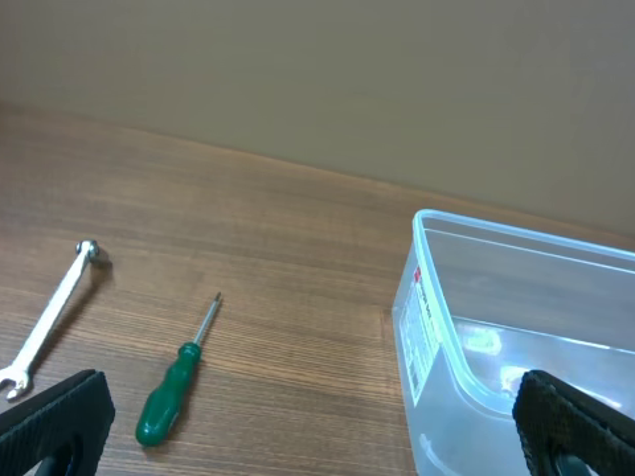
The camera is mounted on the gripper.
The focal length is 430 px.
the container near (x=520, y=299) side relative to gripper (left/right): right
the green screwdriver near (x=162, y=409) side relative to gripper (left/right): left
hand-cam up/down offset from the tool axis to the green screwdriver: down: 12 cm
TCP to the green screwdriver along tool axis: 11 cm
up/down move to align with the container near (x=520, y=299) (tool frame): down: 14 cm
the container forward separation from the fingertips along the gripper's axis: 25 cm
